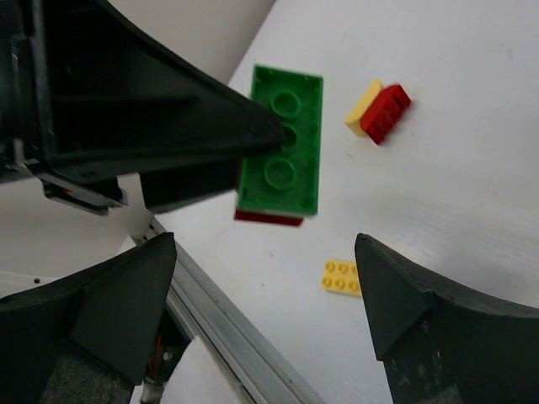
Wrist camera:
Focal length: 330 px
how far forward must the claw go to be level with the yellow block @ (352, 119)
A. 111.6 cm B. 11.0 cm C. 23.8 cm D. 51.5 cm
C. 23.8 cm
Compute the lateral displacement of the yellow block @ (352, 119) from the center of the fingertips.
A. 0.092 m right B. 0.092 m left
A. 0.092 m right
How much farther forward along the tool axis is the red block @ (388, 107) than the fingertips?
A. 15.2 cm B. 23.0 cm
B. 23.0 cm
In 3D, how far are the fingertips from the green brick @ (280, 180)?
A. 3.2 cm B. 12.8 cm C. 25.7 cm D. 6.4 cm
A. 3.2 cm
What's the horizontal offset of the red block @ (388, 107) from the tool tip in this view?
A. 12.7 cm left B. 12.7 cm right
B. 12.7 cm right
